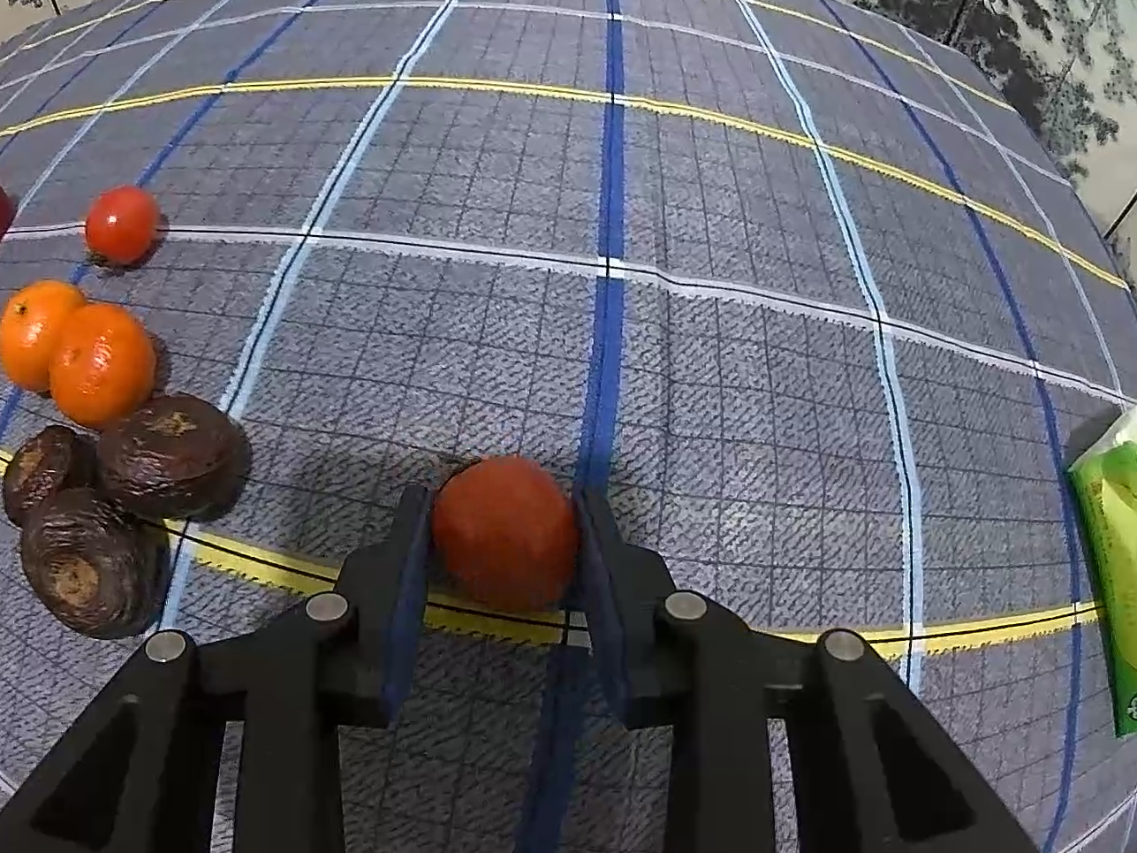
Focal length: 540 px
(1) Would the round orange fruit at (102,365) get closer to the centre if the camera's view shifted right?
Solution: no
(2) Suppose the round orange fruit at (102,365) gets packed so it sits right over the red tomato-like fruit at (504,529). In the photo, does the round orange fruit at (102,365) move right or left?
Solution: right
